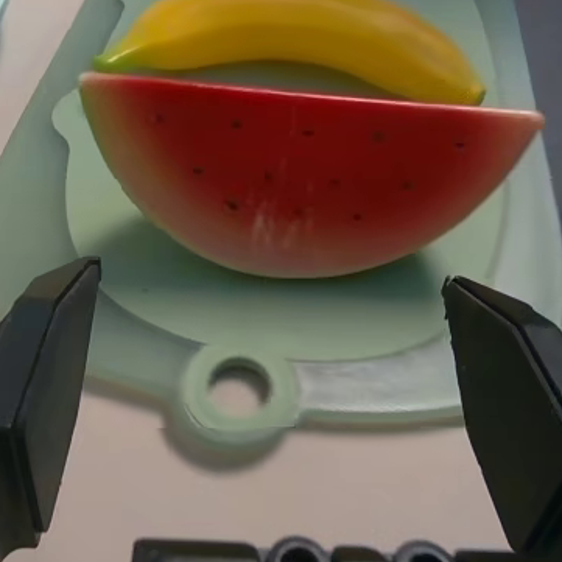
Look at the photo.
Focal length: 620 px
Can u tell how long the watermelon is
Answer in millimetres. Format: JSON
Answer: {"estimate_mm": 108}
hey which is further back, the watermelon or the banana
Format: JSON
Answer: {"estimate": "banana"}
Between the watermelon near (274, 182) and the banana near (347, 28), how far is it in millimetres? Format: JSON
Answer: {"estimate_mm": 113}
